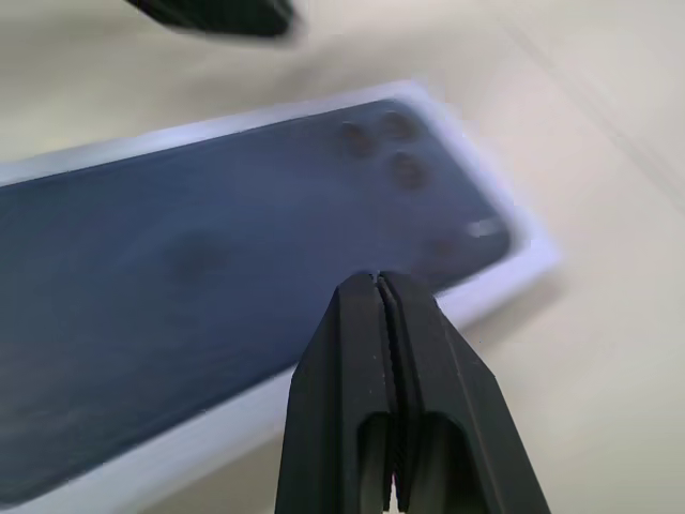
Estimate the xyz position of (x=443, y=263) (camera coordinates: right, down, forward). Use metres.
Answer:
(0.032, 0.002, 0.129)

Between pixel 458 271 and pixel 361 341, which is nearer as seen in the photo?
pixel 361 341

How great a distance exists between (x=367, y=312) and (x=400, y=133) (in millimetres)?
95

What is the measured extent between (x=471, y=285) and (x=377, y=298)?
2.70 inches

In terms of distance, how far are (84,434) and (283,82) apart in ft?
0.464

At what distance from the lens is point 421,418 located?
0.058m

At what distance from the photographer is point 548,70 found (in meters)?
0.221

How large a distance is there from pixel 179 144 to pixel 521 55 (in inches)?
7.41

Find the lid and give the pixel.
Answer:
[162,278]

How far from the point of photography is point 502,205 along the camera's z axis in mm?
154

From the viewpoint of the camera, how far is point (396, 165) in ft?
0.449

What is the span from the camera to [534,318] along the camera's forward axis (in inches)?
5.62

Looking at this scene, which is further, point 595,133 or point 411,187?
point 595,133

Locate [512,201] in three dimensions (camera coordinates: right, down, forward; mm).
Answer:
(65, -20, 156)

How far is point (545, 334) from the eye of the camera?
142 millimetres

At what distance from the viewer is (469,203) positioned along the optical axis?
14.4 centimetres

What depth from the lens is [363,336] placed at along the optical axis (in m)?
0.069

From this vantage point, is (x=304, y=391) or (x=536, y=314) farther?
(x=536, y=314)
